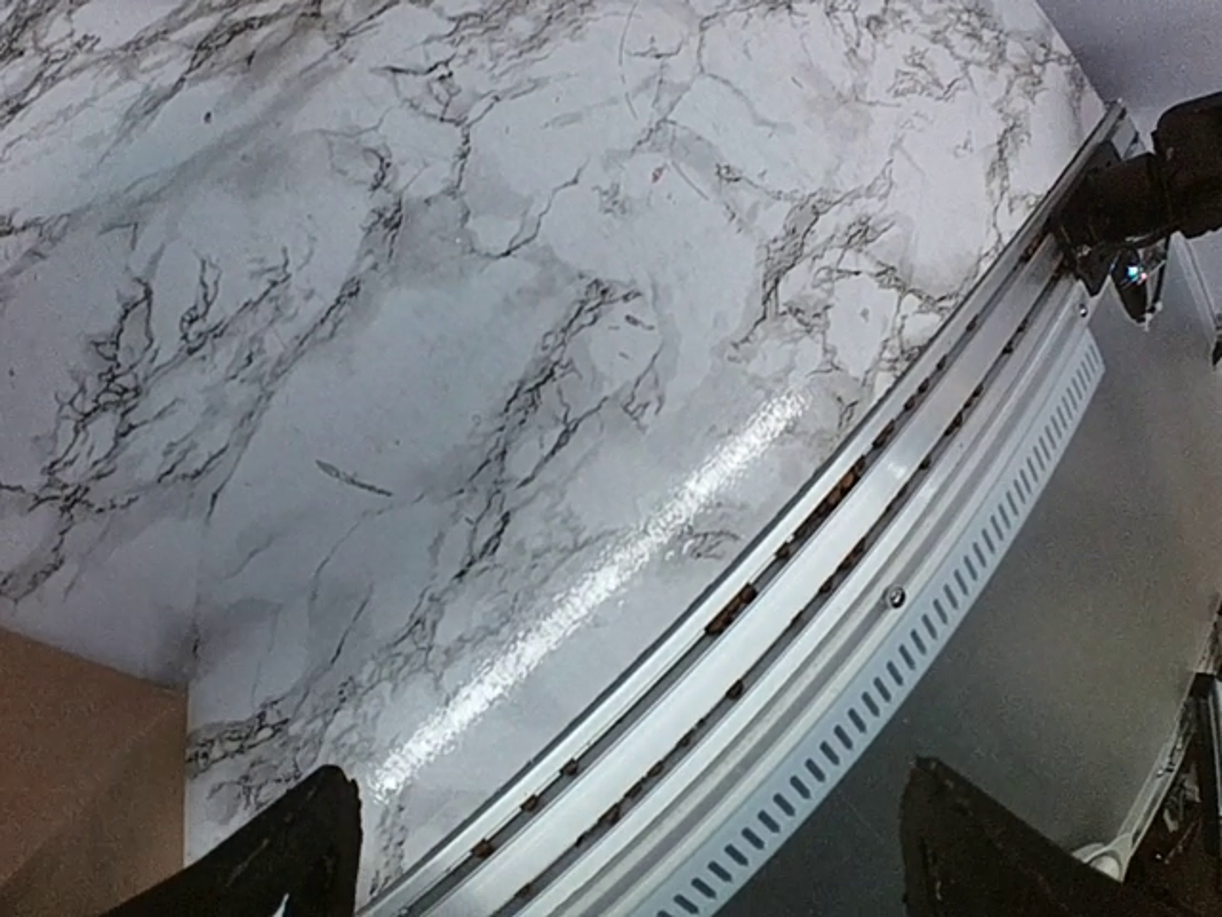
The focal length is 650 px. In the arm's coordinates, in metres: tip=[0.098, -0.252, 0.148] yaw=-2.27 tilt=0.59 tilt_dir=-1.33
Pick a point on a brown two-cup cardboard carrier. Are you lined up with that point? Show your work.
Brown two-cup cardboard carrier: at (90, 734)
Where the gripper would land: (486, 634)
Offset right in the image ≈ -0.156 m
Offset up in the image ≈ -0.036 m
Image right, in the arm's axes = (cos(yaw), sin(yaw)) = (cos(-2.27), sin(-2.27)) = (-0.644, -0.765)
Image up, in the arm's axes = (-sin(yaw), cos(yaw)) = (0.765, -0.644)
Move = offset right * image right + offset up * image up = -0.156 * (-0.644, -0.765) + (-0.036) * (0.765, -0.644) = (0.073, 0.143) m
Goal = tip + move = (0.098, -0.252) + (0.073, 0.143) = (0.171, -0.109) m
Distance to move = sqrt(0.073^2 + 0.143^2) = 0.161 m
Lined up (within 0.02 m)? 0.161 >= 0.02, so no
